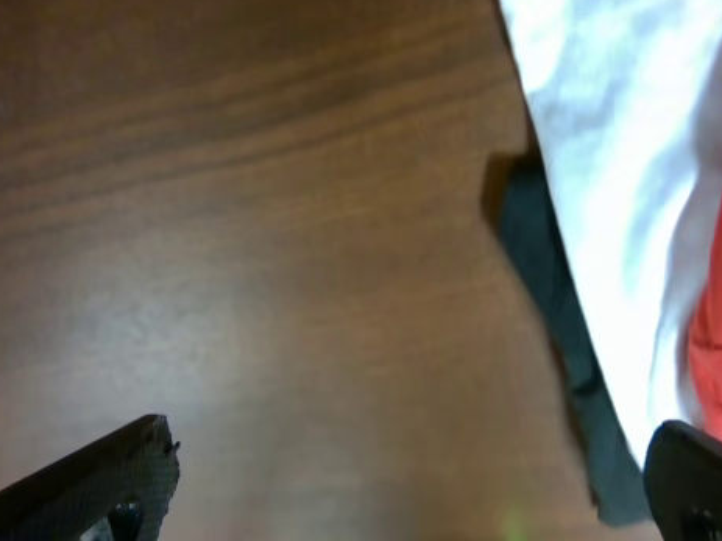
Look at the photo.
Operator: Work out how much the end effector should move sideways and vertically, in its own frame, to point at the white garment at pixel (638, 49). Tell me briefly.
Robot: Move 6.4 cm to the right and 6.6 cm up.
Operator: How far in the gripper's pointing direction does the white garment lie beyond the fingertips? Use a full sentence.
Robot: In the gripper's forward direction, the gap from the tips to the white garment measures 8.3 cm.
